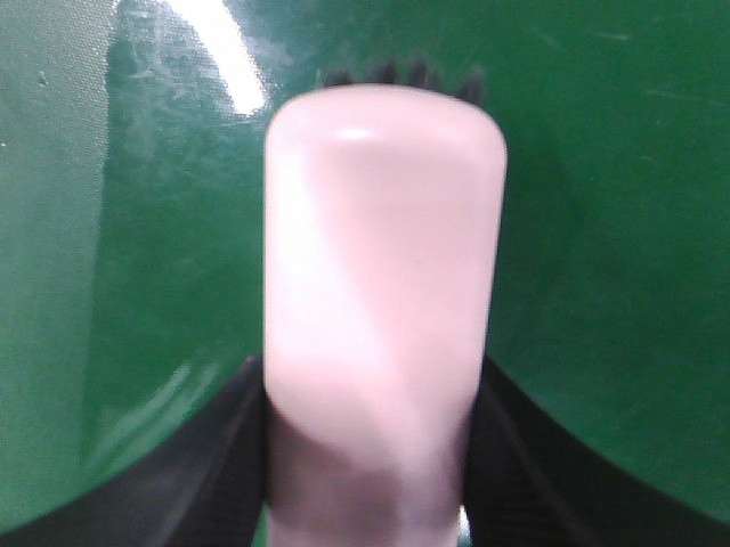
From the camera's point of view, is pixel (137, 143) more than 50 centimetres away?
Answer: No.
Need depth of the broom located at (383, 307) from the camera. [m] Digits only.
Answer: 0.098
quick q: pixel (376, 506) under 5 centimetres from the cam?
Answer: No.
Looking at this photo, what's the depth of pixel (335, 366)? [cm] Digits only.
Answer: 10.1
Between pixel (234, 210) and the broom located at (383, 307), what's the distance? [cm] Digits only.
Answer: 13.4
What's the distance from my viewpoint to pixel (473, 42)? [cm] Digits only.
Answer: 19.8
